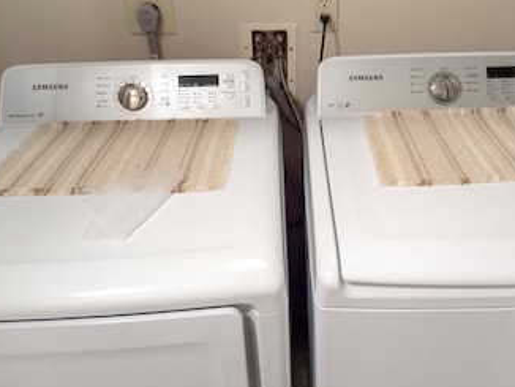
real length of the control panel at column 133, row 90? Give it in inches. About 23.7 inches.
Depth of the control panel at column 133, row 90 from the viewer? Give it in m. About 1.437 meters.
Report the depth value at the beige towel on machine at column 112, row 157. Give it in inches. About 51.0 inches.
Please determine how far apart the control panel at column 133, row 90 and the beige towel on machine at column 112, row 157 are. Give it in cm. About 20.7 centimeters.
